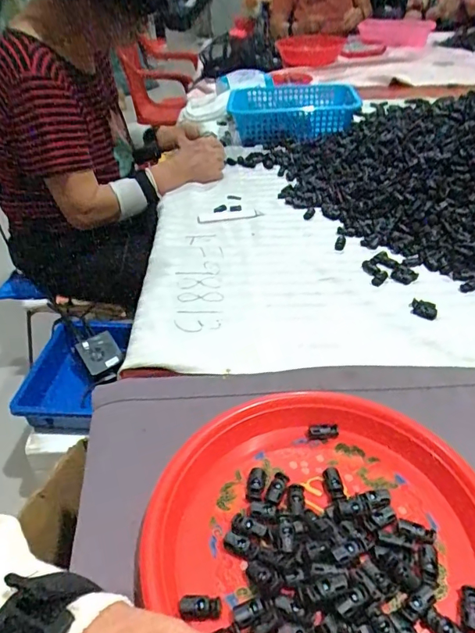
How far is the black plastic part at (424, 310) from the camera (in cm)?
56.8
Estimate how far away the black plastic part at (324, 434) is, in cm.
42.6
